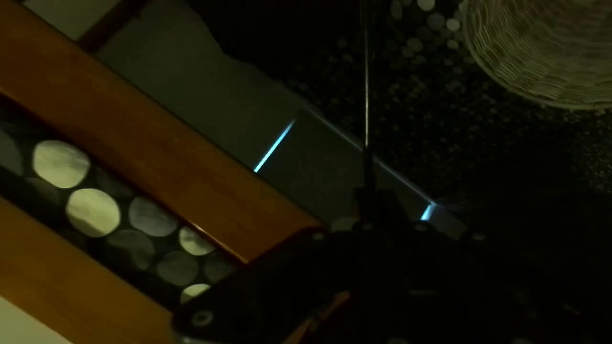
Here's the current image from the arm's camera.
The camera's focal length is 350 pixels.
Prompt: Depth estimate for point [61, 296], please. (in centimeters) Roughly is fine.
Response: 36

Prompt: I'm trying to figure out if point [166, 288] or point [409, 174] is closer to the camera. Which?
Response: point [166, 288]

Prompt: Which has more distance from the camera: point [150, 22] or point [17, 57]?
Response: point [150, 22]

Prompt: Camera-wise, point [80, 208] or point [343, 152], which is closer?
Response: point [80, 208]

